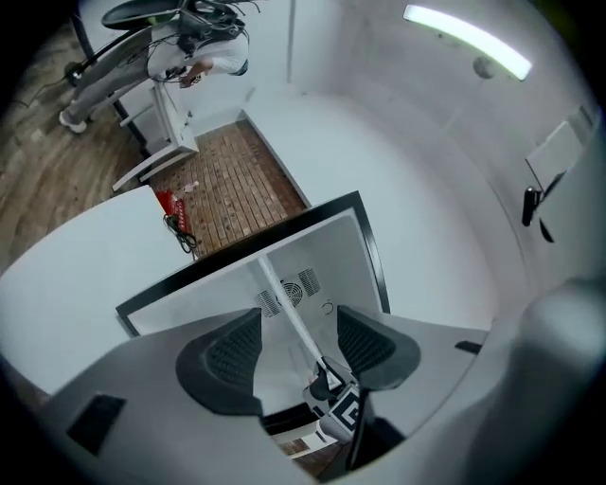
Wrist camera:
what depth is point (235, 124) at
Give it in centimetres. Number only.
146.4
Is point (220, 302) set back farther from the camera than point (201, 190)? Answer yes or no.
No.
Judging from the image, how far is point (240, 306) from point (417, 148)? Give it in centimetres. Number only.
230.6
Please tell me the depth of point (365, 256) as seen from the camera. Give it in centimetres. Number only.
23.1
